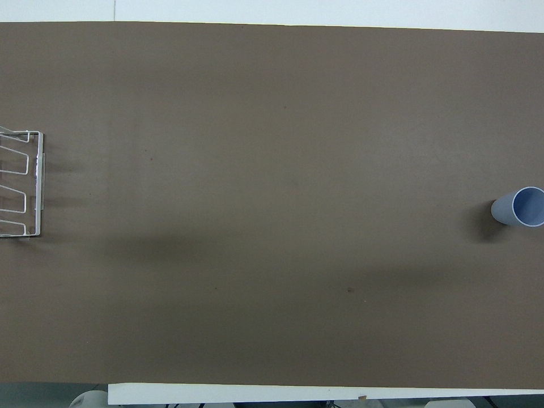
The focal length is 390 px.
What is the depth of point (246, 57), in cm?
88.3
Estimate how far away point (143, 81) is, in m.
0.876
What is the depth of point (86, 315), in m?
0.820
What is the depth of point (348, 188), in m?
0.857
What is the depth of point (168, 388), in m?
0.817
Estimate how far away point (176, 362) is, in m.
0.819
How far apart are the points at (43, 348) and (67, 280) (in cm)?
14.6
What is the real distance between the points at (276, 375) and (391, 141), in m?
0.571
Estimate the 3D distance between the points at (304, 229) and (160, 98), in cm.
44.1
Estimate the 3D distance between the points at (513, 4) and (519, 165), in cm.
37.9
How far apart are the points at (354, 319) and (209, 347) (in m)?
0.316
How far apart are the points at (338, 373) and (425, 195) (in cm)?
42.9
